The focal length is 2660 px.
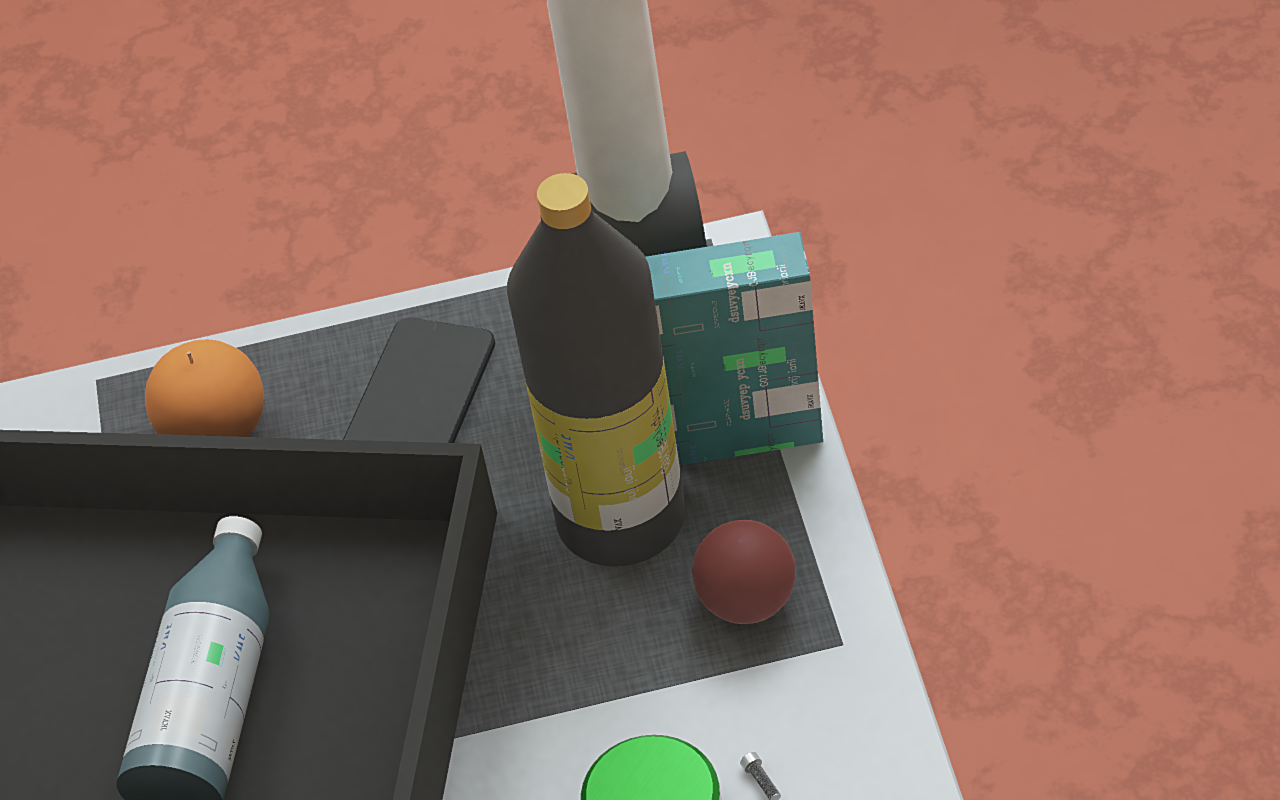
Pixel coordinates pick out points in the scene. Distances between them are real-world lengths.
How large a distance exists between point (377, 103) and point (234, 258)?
10.82 inches

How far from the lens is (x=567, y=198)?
1.550 metres

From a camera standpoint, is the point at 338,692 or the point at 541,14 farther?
the point at 541,14

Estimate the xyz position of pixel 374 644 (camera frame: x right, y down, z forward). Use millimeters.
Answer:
(-173, 160, 1740)

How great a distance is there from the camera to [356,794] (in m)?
1.668

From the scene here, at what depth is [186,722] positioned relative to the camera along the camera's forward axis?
1.638 meters

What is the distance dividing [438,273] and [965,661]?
2.513ft

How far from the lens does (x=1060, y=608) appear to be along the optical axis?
255.8cm

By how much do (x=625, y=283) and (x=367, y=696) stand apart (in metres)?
0.334

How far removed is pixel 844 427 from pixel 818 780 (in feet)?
3.631

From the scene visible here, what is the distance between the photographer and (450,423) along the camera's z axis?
6.060 feet

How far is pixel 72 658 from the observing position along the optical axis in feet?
5.768

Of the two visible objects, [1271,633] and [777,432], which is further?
[1271,633]

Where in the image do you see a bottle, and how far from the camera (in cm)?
(596, 381), 161.9 cm

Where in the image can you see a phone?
(422, 383)

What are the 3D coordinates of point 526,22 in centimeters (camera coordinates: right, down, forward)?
(-13.5, -44.9, 317.1)

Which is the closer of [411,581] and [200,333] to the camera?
[411,581]

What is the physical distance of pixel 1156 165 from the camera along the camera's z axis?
2.916 meters

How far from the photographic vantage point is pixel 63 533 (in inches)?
71.92
